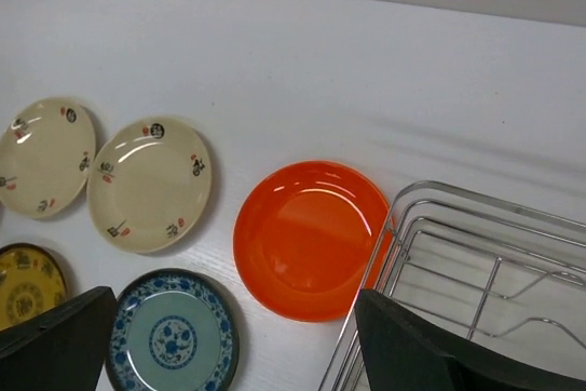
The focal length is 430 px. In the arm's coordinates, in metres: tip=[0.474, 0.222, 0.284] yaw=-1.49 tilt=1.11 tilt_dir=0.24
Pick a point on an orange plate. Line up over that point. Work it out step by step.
Orange plate: pixel (309, 224)
Spot straight below the gripper: (329, 320)
Error right in the picture ≈ -0.017 m
Error up in the picture ≈ 0.093 m
Picture right, in the arm's axes = (cos(yaw), sin(yaw)) = (cos(-1.49), sin(-1.49)) = (0.081, -0.997)
Picture up, in the arm's axes = (-sin(yaw), cos(yaw)) = (0.997, 0.081)
Move = error right · picture right + error up · picture up = -0.017 · (0.081, -0.997) + 0.093 · (0.997, 0.081) = (0.091, 0.024) m
Target = tip + move = (0.474, 0.222) + (0.091, 0.024) = (0.565, 0.246) m
Distance to move = √(0.091² + 0.024²) = 0.094 m
Lined up already (within 0.02 m)? 0.094 ≥ 0.02, so no
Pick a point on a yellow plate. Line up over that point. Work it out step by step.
Yellow plate: pixel (18, 283)
Spot straight below the gripper: (329, 320)
Error right in the picture ≈ -0.364 m
Error up in the picture ≈ 0.047 m
Picture right, in the arm's axes = (cos(yaw), sin(yaw)) = (cos(-1.49), sin(-1.49)) = (0.081, -0.997)
Picture up, in the arm's axes = (-sin(yaw), cos(yaw)) = (0.997, 0.081)
Move = error right · picture right + error up · picture up = -0.364 · (0.081, -0.997) + 0.047 · (0.997, 0.081) = (0.017, 0.367) m
Target = tip + move = (0.474, 0.222) + (0.017, 0.367) = (0.491, 0.589) m
Distance to move = √(0.017² + 0.367²) = 0.367 m
Lined up already (within 0.02 m)? 0.367 ≥ 0.02, so no
